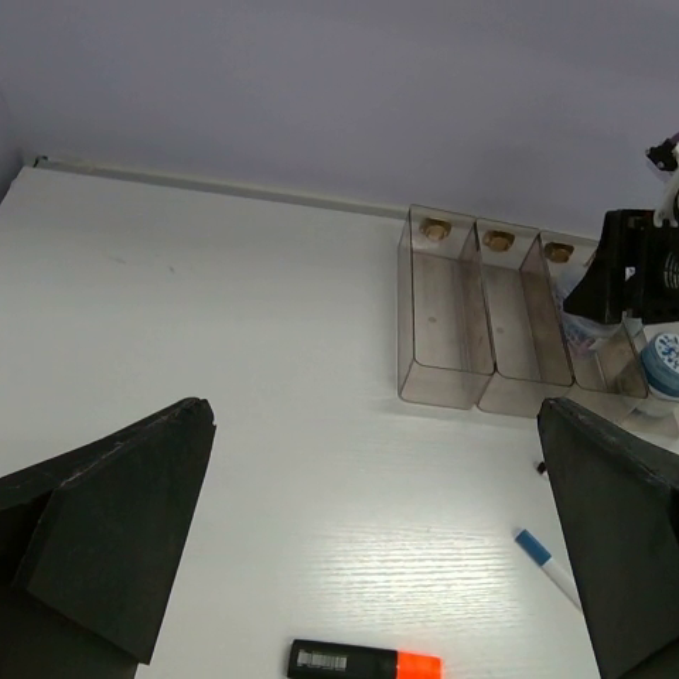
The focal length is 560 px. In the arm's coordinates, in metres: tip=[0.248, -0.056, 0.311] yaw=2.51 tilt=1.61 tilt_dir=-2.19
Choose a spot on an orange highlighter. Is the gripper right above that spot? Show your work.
Orange highlighter: at (311, 658)
Spot straight below the gripper: (289, 659)
Error right in the image ~ 0.015 m
Error up in the image ~ 0.002 m
Image right, in the arm's axes = (cos(yaw), sin(yaw)) = (cos(2.51), sin(2.51)) = (-0.807, 0.590)
Image up, in the arm's axes = (-sin(yaw), cos(yaw)) = (-0.590, -0.807)
Move = error right * image right + error up * image up = 0.015 * (-0.807, 0.590) + 0.002 * (-0.590, -0.807) = (-0.013, 0.007) m
Target = tip + move = (0.248, -0.056) + (-0.013, 0.007) = (0.235, -0.049) m
Length of the move = sqrt((-0.013)**2 + 0.007**2) = 0.015 m
Lined up (within 0.02 m)? 0.015 < 0.02, so yes
